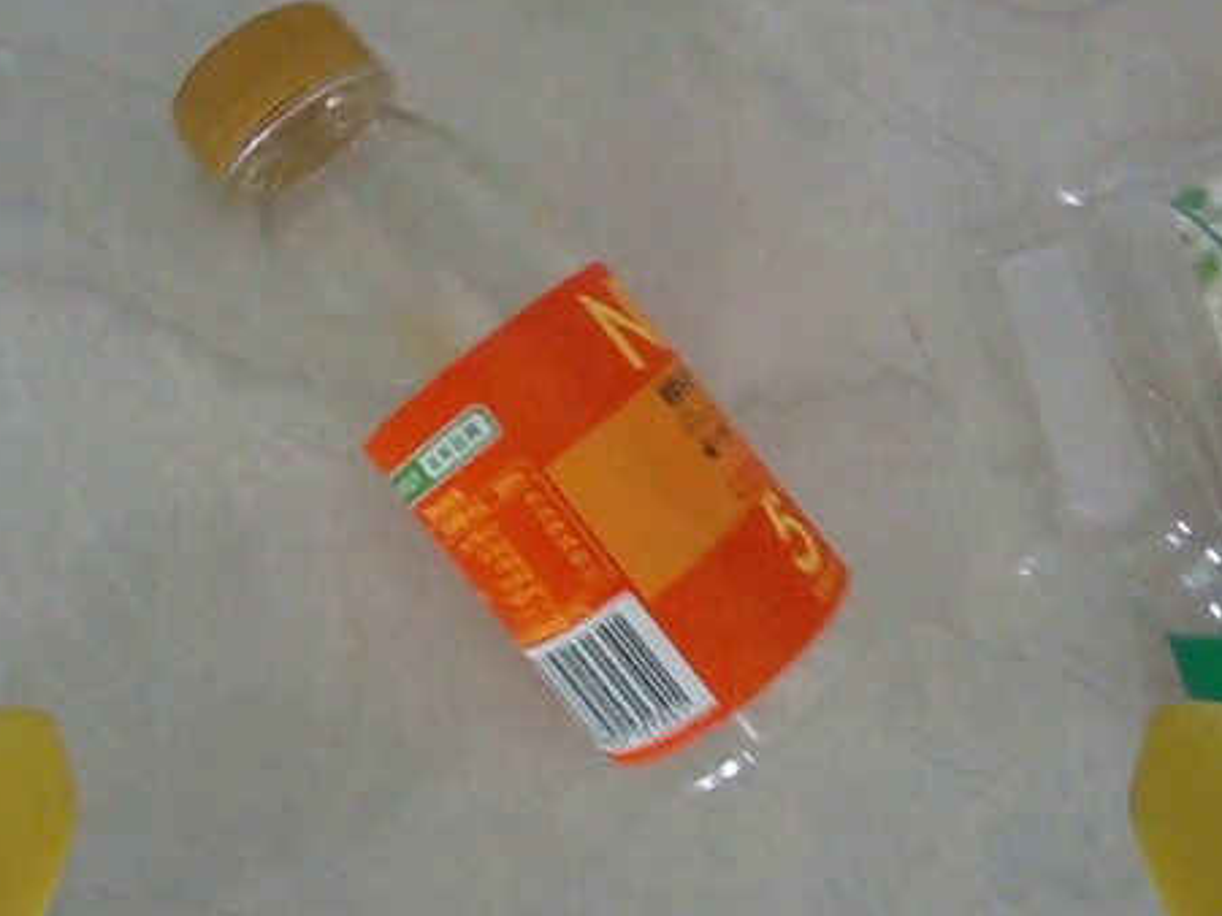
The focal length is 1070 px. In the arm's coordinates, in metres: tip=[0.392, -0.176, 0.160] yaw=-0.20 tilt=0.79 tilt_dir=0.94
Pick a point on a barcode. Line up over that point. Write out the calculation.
Barcode: pixel (627, 684)
Where the gripper would land: (336, 687)
Offset right in the picture ≈ 0.039 m
Offset up in the picture ≈ 0.003 m
Picture right, in the arm's axes = (cos(yaw), sin(yaw)) = (cos(-0.20), sin(-0.20)) = (0.980, -0.199)
Picture up, in the arm's axes = (-sin(yaw), cos(yaw)) = (0.199, 0.980)
Move = offset right × picture right + offset up × picture up = 0.039 × (0.980, -0.199) + 0.003 × (0.199, 0.980) = (0.039, -0.005) m
Goal = tip + move = (0.392, -0.176) + (0.039, -0.005) = (0.431, -0.181) m
Distance to move = √(0.039² + (-0.005)²) = 0.039 m
Lined up before the move (within 0.02 m)? 0.039 ≥ 0.02, so no
